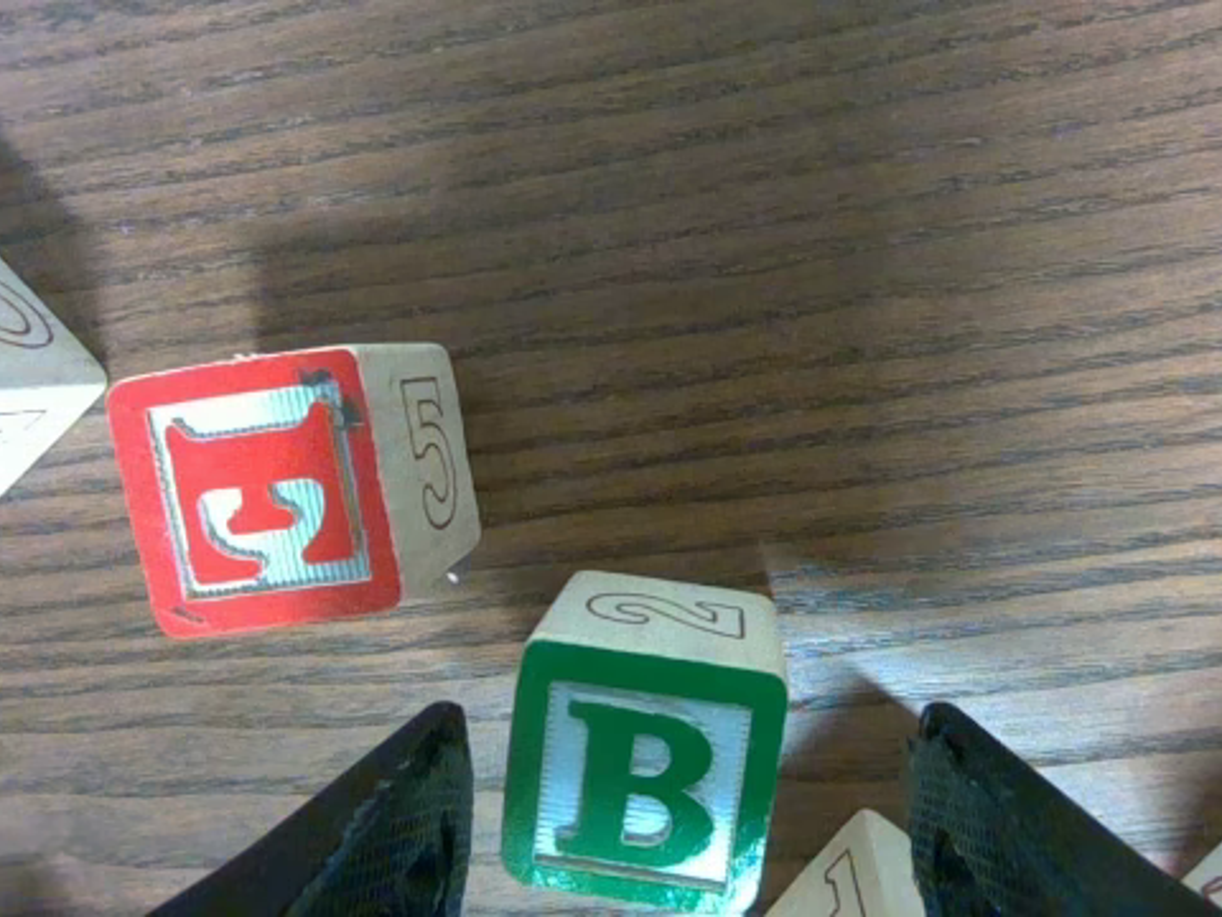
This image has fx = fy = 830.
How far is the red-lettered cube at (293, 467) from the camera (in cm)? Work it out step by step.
True size ≈ 2.9 cm
Endpoints: (274, 356), (320, 619)
Apparent size = sqrt((320 - 274)^2 + (619 - 356)^2) = 267 px
Depth = focal length * true size / apparent size = 830 * 2.9 / 267 = 9.0 cm
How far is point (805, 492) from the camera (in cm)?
11.7
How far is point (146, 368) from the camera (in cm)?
12.0
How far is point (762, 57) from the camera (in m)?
0.110
